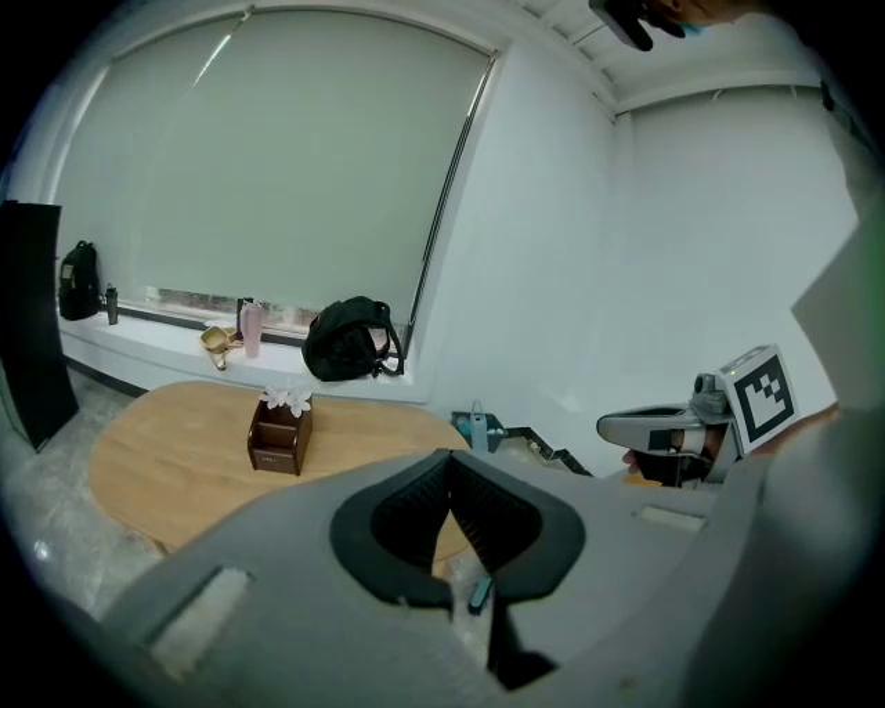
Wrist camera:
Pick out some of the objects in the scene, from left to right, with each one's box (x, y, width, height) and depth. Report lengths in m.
1. brown wooden organizer box: [248, 397, 65, 79], 0.341 m
2. white flower: [260, 387, 51, 31], 0.374 m
3. black backpack: [301, 296, 103, 86], 0.771 m

